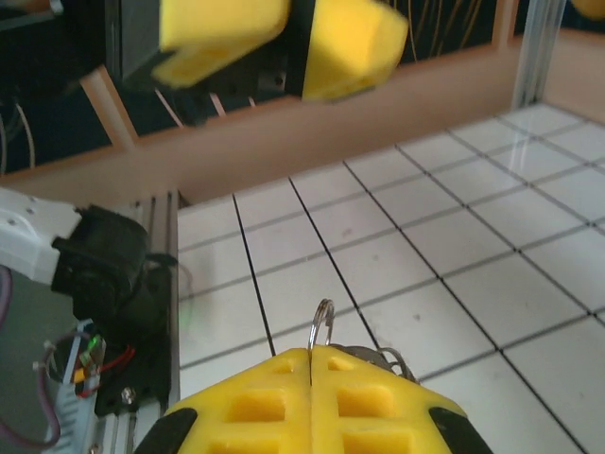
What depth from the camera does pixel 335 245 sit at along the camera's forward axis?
493mm

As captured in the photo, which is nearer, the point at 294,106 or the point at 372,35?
the point at 372,35

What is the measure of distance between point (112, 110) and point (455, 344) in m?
0.58

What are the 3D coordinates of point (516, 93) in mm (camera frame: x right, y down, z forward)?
(440, -283, 760)

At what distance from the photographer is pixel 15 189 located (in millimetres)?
608

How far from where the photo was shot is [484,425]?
0.30 meters

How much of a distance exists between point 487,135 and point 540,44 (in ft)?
0.75

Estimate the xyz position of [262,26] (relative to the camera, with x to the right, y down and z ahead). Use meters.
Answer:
(-0.012, -0.060, 0.108)

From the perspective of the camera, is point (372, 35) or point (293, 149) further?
point (293, 149)

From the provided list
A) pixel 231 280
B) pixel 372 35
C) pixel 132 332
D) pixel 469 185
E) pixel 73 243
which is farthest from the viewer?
pixel 469 185

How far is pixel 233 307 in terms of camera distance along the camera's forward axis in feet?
1.44

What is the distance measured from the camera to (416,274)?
0.43 m

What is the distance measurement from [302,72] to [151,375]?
1.088 ft

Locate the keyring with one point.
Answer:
(321, 327)

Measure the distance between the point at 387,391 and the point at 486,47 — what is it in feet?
2.62

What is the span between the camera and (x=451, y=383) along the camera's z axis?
326mm

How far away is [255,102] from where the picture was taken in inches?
24.86

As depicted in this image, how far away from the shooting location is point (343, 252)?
0.48 m
